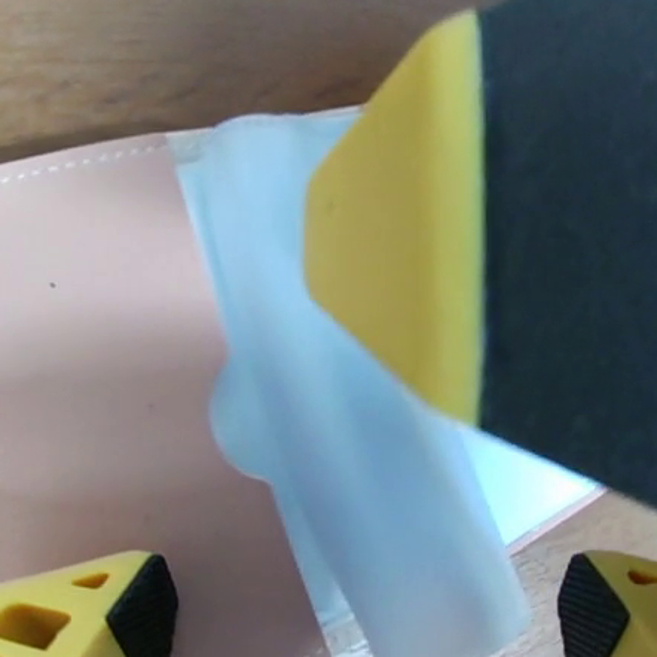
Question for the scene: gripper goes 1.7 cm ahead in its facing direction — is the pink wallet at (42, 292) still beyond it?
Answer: yes
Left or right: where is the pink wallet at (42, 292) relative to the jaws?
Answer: left
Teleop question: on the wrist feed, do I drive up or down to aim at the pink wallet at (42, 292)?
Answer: up
